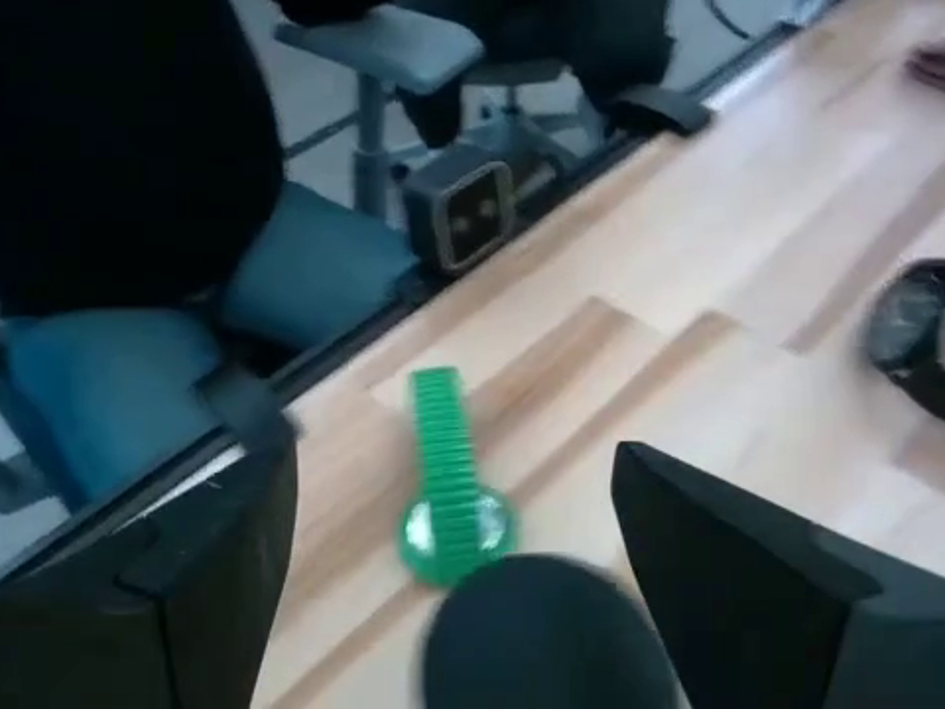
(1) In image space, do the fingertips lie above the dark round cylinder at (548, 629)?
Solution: Yes
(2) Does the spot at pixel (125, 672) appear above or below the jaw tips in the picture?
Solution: Below
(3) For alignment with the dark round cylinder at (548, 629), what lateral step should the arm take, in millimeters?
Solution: Right 17 mm
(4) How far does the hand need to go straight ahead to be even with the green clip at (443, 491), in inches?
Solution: 3.5 in
